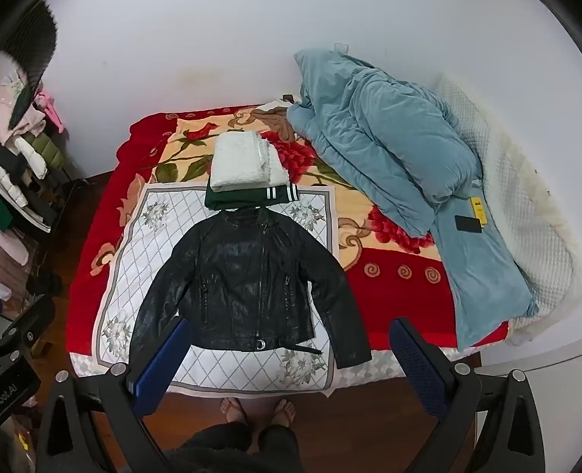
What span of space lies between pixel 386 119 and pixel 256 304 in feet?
2.500

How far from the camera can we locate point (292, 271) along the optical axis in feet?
2.313

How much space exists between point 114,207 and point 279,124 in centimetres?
88.0

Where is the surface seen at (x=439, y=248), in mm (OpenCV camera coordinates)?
(586, 40, 792)

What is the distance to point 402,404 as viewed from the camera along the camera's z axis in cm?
86.8

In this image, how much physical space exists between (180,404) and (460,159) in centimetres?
154.7

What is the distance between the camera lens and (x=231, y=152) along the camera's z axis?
791mm

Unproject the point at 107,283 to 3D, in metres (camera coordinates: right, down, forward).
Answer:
(-0.675, 0.160, 0.654)

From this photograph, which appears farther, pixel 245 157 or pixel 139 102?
pixel 139 102

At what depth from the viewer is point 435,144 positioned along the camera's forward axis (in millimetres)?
642

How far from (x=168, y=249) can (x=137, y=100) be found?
3.613ft

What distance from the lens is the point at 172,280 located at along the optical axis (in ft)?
2.162

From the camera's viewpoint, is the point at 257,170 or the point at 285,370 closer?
the point at 285,370

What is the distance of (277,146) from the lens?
1.037m

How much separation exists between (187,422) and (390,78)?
6.072ft

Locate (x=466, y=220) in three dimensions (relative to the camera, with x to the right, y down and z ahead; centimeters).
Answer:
(75.1, -7.9, 79.5)

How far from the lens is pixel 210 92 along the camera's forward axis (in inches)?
45.00

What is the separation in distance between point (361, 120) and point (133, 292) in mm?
1069

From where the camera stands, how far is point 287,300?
65.8 centimetres

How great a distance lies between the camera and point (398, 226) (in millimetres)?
838

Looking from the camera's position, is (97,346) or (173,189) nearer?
(97,346)
